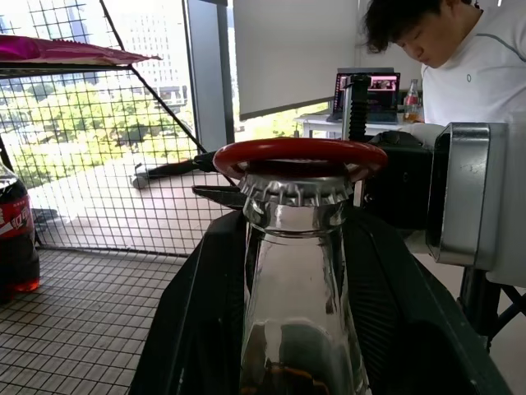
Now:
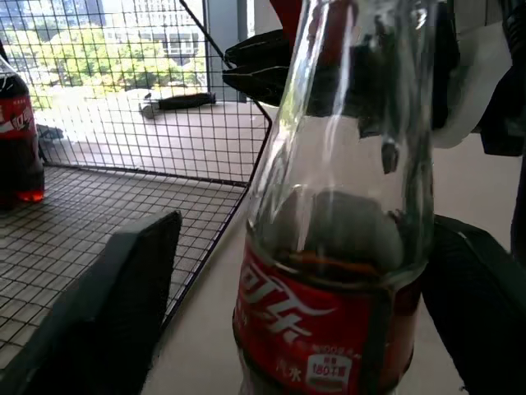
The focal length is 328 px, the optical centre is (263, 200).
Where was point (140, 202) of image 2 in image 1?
[132, 284]
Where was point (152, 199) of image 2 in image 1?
[143, 281]
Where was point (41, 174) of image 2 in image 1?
[36, 261]
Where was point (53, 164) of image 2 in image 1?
[48, 247]
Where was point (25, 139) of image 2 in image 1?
[23, 234]
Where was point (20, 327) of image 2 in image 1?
out of view
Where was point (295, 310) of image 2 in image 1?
out of view
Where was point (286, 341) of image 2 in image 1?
out of view
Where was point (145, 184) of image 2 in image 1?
[136, 265]
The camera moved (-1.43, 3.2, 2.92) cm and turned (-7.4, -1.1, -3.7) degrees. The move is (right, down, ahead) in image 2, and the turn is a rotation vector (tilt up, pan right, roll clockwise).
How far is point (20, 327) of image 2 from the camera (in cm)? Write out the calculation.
Match in image 1: out of view, so can't triangulate
Estimated depth ≈ 17.5 cm
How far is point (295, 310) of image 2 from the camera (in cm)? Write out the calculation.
Match in image 1: out of view, so can't triangulate
Estimated depth ≈ 7.2 cm
